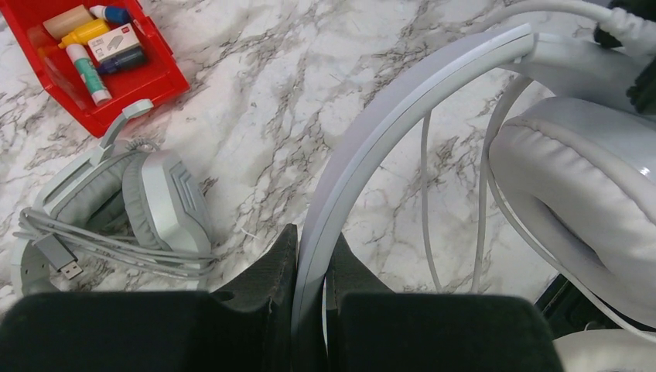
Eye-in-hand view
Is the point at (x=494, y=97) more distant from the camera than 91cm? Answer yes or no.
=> no
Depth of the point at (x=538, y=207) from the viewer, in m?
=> approximately 0.119m
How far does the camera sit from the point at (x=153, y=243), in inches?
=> approximately 11.8in
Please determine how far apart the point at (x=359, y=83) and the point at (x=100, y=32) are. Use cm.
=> approximately 32.8cm
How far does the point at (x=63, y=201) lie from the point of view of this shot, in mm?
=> approximately 297mm
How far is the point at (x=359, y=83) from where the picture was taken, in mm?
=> approximately 437mm
